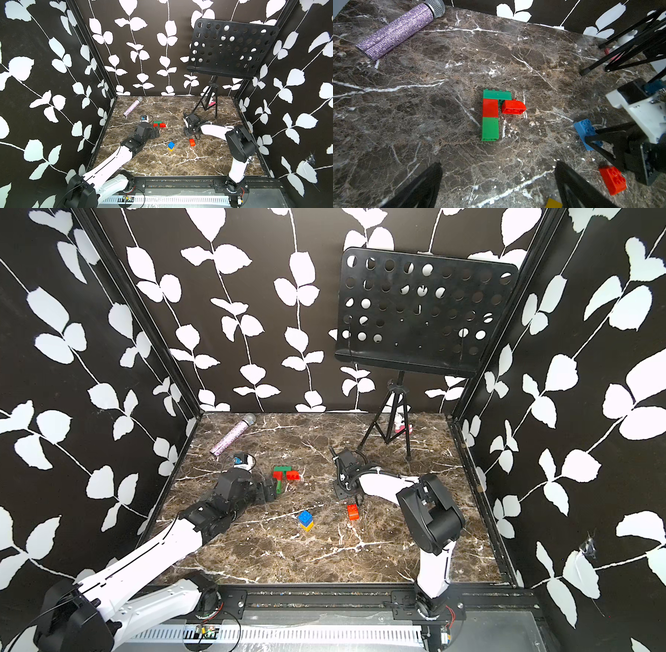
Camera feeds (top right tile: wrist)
For this image, determine the depth of the dark green brick at (496, 95).
a. 255 mm b. 79 mm c. 142 mm
a
If the gripper moves 70 mm in the direction it points, is it still short of the red brick at (490, 108), or not?
a. Yes b. No
a
The gripper must shift which way to line up with the red brick at (490, 108), left or right?
a. left b. right
a
